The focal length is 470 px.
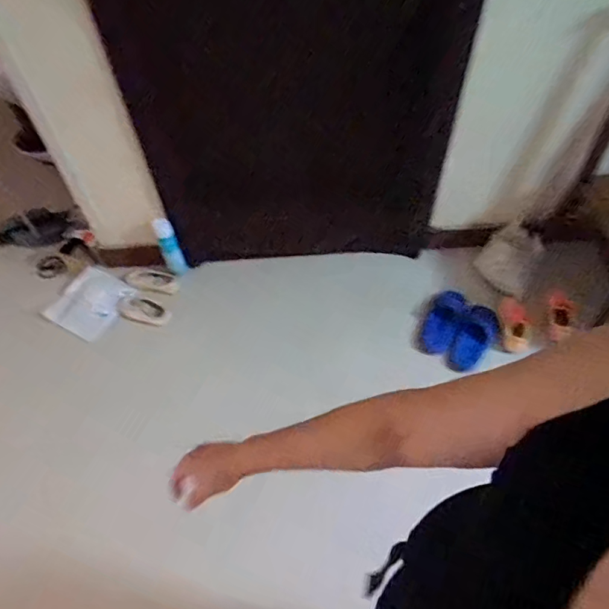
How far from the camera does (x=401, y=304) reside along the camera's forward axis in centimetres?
213.3

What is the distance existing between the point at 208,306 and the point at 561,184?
4.836 ft

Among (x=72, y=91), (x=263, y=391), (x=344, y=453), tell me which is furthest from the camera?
(x=263, y=391)

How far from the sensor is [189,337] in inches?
87.32

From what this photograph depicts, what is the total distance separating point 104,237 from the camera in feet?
6.745

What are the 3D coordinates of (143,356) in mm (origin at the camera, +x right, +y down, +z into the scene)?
(-754, 242, 2218)

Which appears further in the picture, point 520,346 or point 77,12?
point 520,346

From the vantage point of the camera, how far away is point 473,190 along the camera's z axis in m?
1.637

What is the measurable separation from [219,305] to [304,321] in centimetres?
41.5

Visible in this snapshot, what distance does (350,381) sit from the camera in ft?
7.988

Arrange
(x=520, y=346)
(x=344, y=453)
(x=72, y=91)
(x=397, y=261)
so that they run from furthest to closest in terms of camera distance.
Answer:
(x=397, y=261) → (x=520, y=346) → (x=72, y=91) → (x=344, y=453)

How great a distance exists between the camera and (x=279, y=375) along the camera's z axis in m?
2.432

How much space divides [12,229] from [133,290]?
31.43 inches

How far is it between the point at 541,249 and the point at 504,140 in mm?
618

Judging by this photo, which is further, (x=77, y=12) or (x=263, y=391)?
(x=263, y=391)

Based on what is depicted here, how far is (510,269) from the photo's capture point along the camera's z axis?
6.104 ft

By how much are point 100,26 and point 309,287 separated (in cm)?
126.4

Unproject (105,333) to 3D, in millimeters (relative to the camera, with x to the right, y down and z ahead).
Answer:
(-870, 128, 2065)

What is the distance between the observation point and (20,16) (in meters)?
1.330

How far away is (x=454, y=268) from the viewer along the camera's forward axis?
1938 millimetres

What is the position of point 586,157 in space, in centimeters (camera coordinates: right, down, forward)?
(84.2, -44.0, 141.0)

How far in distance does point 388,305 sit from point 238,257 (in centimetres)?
70.6

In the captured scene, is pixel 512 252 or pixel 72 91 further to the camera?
pixel 512 252
